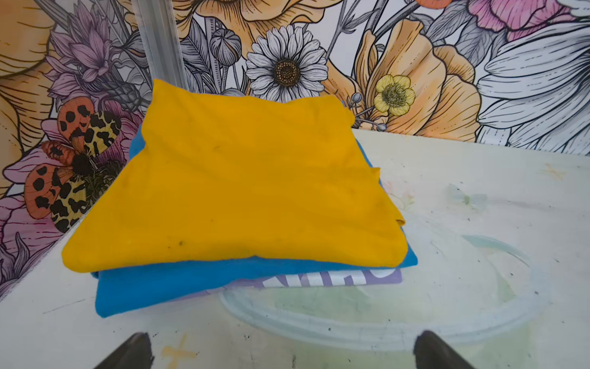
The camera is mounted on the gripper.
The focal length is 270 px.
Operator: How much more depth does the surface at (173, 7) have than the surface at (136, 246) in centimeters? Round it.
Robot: 24
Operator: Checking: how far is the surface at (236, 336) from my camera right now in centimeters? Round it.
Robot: 19
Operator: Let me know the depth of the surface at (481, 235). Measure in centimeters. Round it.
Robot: 27
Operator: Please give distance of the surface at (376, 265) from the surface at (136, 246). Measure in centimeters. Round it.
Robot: 15
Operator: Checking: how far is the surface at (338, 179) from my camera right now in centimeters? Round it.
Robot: 23
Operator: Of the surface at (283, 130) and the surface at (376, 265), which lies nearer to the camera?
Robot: surface at (376, 265)
